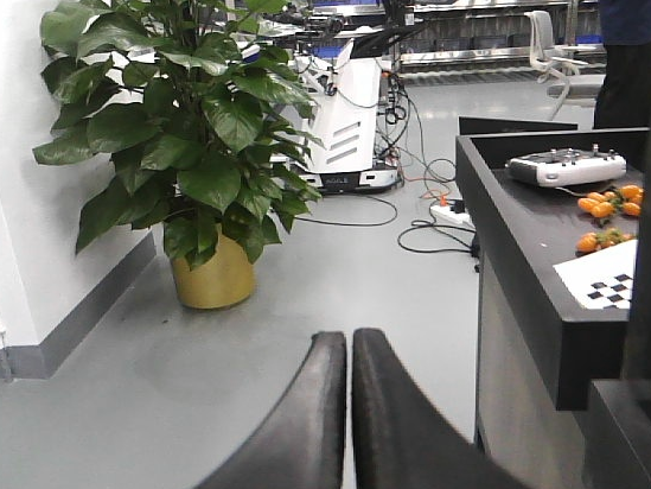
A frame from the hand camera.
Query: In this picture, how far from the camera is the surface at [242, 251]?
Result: It's 210.2 cm away.
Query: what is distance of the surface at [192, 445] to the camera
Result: Estimated at 151.2 cm.
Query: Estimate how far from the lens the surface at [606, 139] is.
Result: About 115.8 cm.
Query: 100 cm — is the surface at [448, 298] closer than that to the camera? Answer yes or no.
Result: no
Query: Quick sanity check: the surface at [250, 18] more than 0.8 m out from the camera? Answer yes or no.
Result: yes
